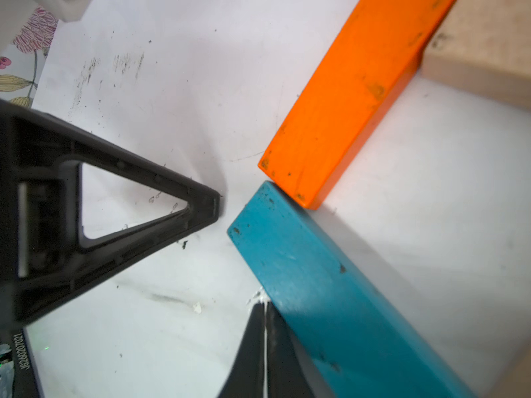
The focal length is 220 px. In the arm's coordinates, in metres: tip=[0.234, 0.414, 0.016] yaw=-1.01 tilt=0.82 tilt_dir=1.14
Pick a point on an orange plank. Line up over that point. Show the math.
Orange plank: pixel (369, 64)
Where the gripper would land: (268, 316)
Gap right in the picture ≈ 0.049 m
Gap up in the picture ≈ 0.086 m
Picture right, in the arm's axes = (cos(yaw), sin(yaw)) = (cos(-1.01), sin(-1.01)) = (0.532, -0.847)
Picture up, in the arm's axes = (-sin(yaw), cos(yaw)) = (0.847, 0.532)
Move = gap right × picture right + gap up × picture up = 0.049 × (0.532, -0.847) + 0.086 × (0.847, 0.532) = (0.099, 0.004) m
Target = tip + move = (0.234, 0.414) + (0.099, 0.004) = (0.333, 0.418) m
Distance to move = √(0.099² + 0.004²) = 0.099 m
Lined up already (within 0.02 m)? 0.099 ≥ 0.02, so no
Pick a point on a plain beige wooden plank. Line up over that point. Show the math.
Plain beige wooden plank: pixel (509, 50)
Where the gripper would land: (268, 316)
Gap right in the picture ≈ 0.083 m
Gap up in the picture ≈ 0.077 m
Picture right, in the arm's axes = (cos(yaw), sin(yaw)) = (cos(-1.01), sin(-1.01)) = (0.532, -0.847)
Picture up, in the arm's axes = (-sin(yaw), cos(yaw)) = (0.847, 0.532)
Move = gap right × picture right + gap up × picture up = 0.083 × (0.532, -0.847) + 0.077 × (0.847, 0.532) = (0.109, -0.029) m
Target = tip + move = (0.234, 0.414) + (0.109, -0.029) = (0.343, 0.385) m
Distance to move = √(0.109² + (-0.029)²) = 0.113 m
Lined up already (within 0.02 m)? 0.113 ≥ 0.02, so no
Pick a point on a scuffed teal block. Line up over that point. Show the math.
Scuffed teal block: pixel (372, 357)
Where the gripper would land: (268, 316)
Gap right in the picture ≈ 0.042 m
Gap up in the picture ≈ -0.001 m
Picture right, in the arm's axes = (cos(yaw), sin(yaw)) = (cos(-1.01), sin(-1.01)) = (0.532, -0.847)
Picture up, in the arm's axes = (-sin(yaw), cos(yaw)) = (0.847, 0.532)
Move = gap right × picture right + gap up × picture up = 0.042 × (0.532, -0.847) + (-0.001) × (0.847, 0.532) = (0.021, -0.036) m
Target = tip + move = (0.234, 0.414) + (0.021, -0.036) = (0.255, 0.378) m
Distance to move = √(0.021² + (-0.036)²) = 0.042 m
Lined up already (within 0.02 m)? 0.042 ≥ 0.02, so no
